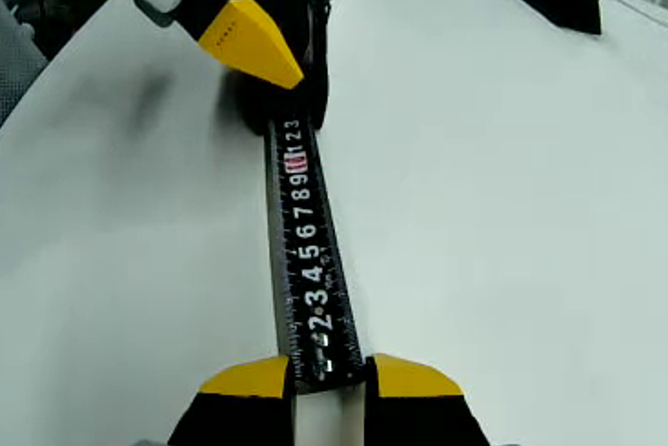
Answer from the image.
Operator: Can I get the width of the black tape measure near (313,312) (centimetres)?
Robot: I'd estimate 2.5 centimetres.
